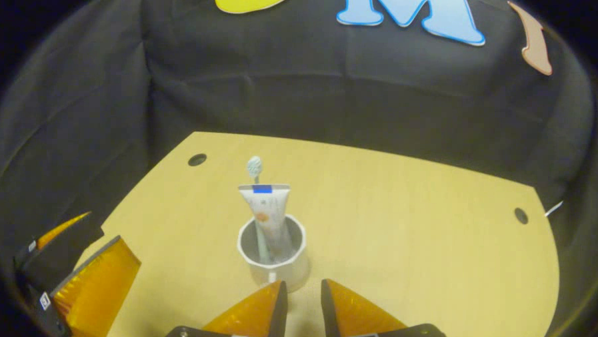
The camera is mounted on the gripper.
Work out how far the cup seen at column 273, row 255 is from the camera's viewpoint.
23 cm
distance camera the spot at column 290, row 161
48 cm
In this picture, how far from the camera is the toothpaste seen at column 269, row 217?
20 cm
Find the distance between the spot at column 231, row 161 and the camera.
49 cm
Report the point-to-point distance between the desktop seen at column 423, row 247 and the toothpaste seen at column 269, row 217.
26 cm
So which is further, the spot at column 436, row 82 or the desktop seen at column 423, row 247?
the spot at column 436, row 82
Compare the spot at column 190, row 162 with the spot at column 343, row 182: which one is closer to the camera?
the spot at column 343, row 182
How far is the cup seen at column 273, row 255 away from the spot at column 180, row 166?
40 cm
